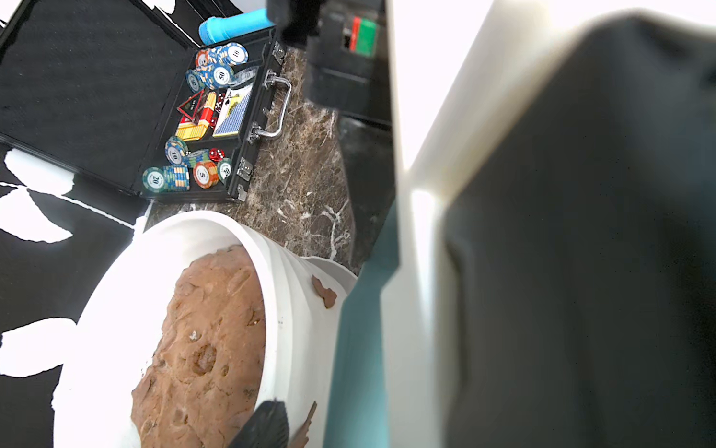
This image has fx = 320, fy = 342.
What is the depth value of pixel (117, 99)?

54.1 cm

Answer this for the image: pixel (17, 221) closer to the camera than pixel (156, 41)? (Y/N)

Y

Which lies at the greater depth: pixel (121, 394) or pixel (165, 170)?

pixel (165, 170)

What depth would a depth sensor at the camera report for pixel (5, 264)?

44.0 cm

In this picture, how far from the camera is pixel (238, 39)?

59.8 cm

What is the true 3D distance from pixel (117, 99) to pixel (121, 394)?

45.8 cm

